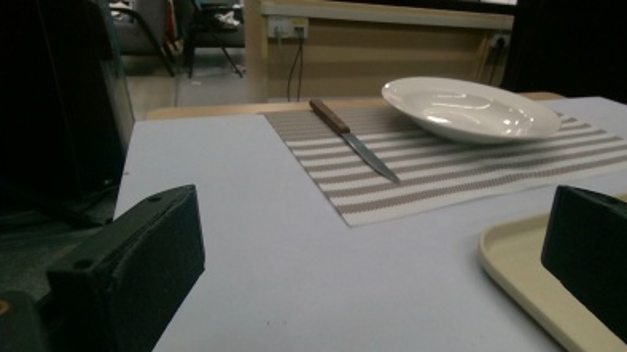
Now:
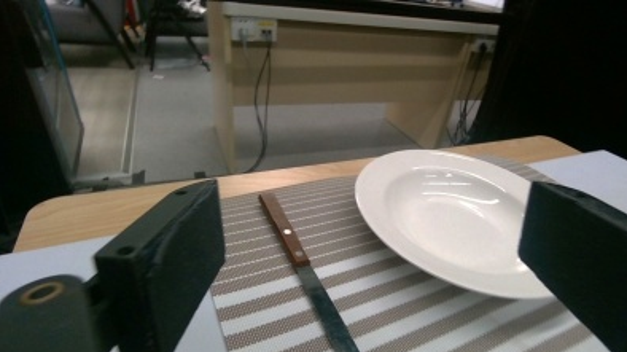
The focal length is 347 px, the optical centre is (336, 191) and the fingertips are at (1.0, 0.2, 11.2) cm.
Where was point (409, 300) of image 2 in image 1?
[422, 152]
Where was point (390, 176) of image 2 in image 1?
[408, 90]
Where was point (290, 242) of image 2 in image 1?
[335, 120]
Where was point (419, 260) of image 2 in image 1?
[429, 120]
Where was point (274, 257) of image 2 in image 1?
[323, 130]
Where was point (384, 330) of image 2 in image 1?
[403, 161]
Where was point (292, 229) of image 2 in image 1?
[335, 116]
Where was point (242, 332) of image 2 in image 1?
[307, 155]
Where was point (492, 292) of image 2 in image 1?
[481, 133]
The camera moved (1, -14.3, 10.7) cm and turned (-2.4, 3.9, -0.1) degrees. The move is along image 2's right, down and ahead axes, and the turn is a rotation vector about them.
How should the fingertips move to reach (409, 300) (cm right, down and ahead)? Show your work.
Same point in image 1: (422, 152)
Lens distortion: small
With the camera's turn undone = (422, 152) rotated by (2.4, -3.9, 0.1) degrees = (398, 138)
Shift in y = 138 - 300 = -162 px
Pixels from centre = 138 - 191 = -53 px
Depth = (focal length · move down - pixels from centre · move ahead) / shift = (347 · (-14.3) - (-53) · 10.7) / (-162) = (-4962.1 - (-567.1)) / (-162) = -4395 / (-162) = 27.1 cm
Right of the camera = (x - centre x) · depth / focal length = (409 - 336) · 27.1 / 347 = 5.7 cm
Down from the camera = (y - centre y) · depth / focal length = (300 - 191) · 27.1 / 347 = 8.5 cm
From the fingertips = (right, down, depth) - fingertips = (5.7, 8.5, 27.1) - (1.0, 0.2, 11.2) = (4.7, 8.3, 15.9) cm
Between the fingers? no
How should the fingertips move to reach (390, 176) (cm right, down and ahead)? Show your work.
Same point in image 1: (408, 90)
Lens distortion: small
With the camera's turn undone = (408, 90) rotated by (2.4, -3.9, 0.1) degrees = (385, 75)
Shift in y = 75 - 176 = -101 px
Pixels from centre = 75 - 191 = -116 px
Depth = (focal length · move down - pixels from centre · move ahead) / shift = (347 · (-14.3) - (-116) · 10.7) / (-101) = (-4962.1 - (-1241.2)) / (-101) = -3720.9 / (-101) = 36.8 cm
Right of the camera = (x - centre x) · depth / focal length = (390 - 336) · 36.8 / 347 = 5.7 cm
Down from the camera = (y - centre y) · depth / focal length = (176 - 191) · 36.8 / 347 = -1.6 cm
From the fingertips = (right, down, depth) - fingertips = (5.7, -1.6, 36.8) - (1.0, 0.2, 11.2) = (4.7, -1.8, 25.6) cm
Between the fingers? no
